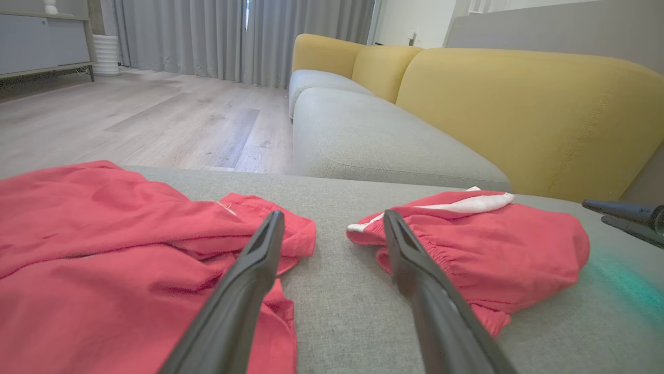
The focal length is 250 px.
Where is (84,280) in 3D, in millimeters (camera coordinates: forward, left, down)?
(116, 120, 39)

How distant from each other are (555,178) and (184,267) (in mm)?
836

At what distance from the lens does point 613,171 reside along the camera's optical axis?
62.7cm

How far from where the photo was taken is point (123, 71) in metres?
2.657

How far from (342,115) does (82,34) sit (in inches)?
98.48

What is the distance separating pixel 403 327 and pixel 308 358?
7.0cm

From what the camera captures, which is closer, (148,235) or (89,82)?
(148,235)

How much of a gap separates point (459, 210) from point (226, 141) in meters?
1.404

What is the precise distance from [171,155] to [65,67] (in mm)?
1587

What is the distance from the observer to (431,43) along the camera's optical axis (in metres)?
1.763

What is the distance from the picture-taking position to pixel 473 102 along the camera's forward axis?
0.916m

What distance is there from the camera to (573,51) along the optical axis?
87.6cm

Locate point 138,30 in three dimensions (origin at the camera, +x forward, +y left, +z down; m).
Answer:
(2.778, 2.230, -1.930)

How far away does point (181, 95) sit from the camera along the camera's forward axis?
2.153 metres

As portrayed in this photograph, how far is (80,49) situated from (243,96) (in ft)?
4.246

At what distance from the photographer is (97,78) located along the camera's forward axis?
7.266ft

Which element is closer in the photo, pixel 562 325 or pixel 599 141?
pixel 562 325

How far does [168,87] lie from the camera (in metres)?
2.371

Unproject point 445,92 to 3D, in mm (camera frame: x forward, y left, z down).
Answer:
(1091, -492, -464)

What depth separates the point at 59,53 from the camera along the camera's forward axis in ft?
5.543

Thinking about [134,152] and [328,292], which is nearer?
[328,292]

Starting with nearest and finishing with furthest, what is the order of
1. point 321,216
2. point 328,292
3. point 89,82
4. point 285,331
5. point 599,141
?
point 285,331
point 328,292
point 321,216
point 599,141
point 89,82

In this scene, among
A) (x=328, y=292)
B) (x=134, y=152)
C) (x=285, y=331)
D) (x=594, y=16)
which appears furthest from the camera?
(x=134, y=152)
